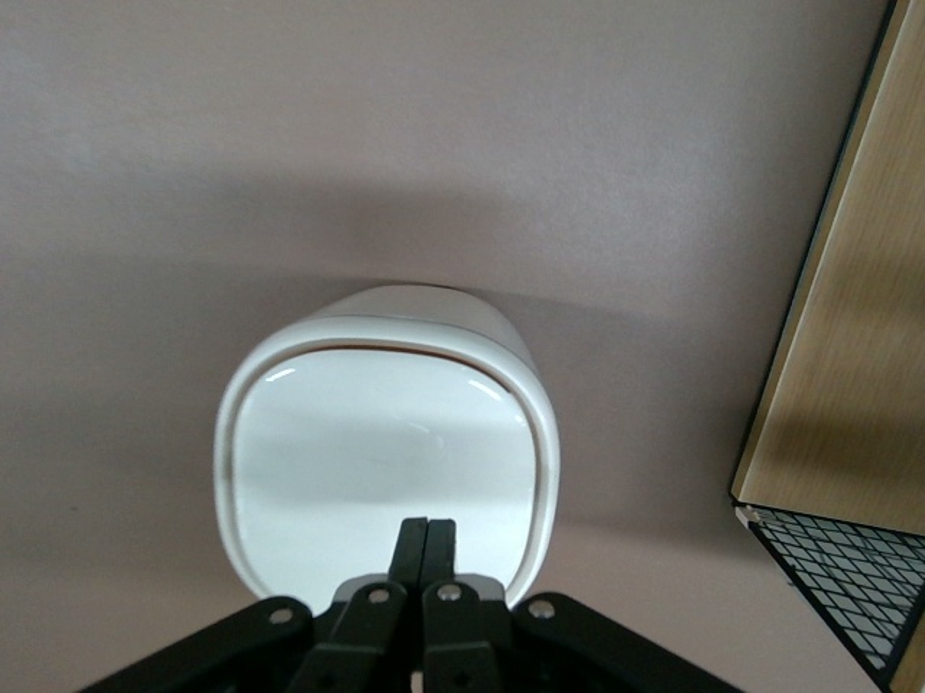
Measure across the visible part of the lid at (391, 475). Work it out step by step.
Physical span ≈ 12.5 cm
Endpoints: (217, 486), (541, 467)
Span in the image = √((541 − 217)² + (486 − 467)²) = 325 px
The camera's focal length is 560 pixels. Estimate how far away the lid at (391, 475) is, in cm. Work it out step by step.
Distance = focal length × physical span ÷ span in the image = 560 × 12.5 ÷ 325 = 21.5 cm
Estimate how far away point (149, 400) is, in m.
0.350
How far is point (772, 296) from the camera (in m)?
0.316
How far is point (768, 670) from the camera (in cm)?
38.4
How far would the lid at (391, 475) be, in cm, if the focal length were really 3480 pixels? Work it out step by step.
Distance = focal length × physical span ÷ span in the image = 3480 × 12.5 ÷ 325 = 133.8 cm
